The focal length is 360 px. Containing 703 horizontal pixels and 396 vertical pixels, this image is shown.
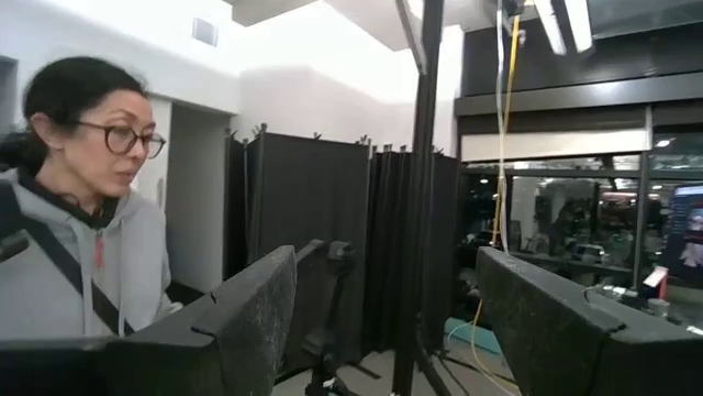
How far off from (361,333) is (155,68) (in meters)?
3.081

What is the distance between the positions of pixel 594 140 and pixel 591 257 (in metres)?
1.161

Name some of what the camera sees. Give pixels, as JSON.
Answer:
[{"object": "person", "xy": [77, 209]}]

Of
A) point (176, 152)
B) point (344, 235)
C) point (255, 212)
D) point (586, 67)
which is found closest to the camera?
point (255, 212)

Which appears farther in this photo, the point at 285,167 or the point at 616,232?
the point at 616,232

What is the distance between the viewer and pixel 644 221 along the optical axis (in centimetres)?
325.1

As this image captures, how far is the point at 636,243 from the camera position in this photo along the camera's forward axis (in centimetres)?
329.6

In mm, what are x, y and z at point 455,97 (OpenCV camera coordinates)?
(1060, -1105, 3889)

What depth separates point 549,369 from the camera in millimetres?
73

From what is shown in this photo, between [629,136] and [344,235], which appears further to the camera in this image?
[629,136]

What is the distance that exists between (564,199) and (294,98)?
2.932 metres

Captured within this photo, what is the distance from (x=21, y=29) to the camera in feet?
8.416

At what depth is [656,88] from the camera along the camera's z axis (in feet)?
9.663

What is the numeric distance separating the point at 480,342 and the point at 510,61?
2850mm

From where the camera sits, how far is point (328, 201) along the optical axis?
2.784 m

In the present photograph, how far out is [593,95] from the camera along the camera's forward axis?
3.191 meters

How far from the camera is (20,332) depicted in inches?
22.94

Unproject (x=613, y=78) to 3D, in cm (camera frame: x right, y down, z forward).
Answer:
(223.8, -105.1, 309.2)
